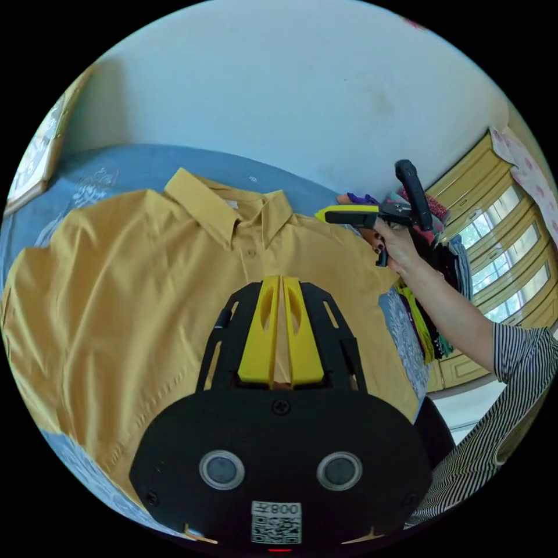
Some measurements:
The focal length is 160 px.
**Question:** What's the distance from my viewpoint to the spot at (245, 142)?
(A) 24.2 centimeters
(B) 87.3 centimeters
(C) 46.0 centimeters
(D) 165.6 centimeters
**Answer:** C

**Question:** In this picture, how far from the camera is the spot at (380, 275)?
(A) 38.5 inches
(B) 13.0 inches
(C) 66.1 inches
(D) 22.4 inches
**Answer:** D

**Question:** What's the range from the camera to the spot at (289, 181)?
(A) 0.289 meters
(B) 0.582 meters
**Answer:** B

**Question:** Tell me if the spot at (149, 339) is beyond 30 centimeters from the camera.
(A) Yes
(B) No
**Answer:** B

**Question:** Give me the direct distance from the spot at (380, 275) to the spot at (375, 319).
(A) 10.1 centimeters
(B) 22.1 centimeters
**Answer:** B

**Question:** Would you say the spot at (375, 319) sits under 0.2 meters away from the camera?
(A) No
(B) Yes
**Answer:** A

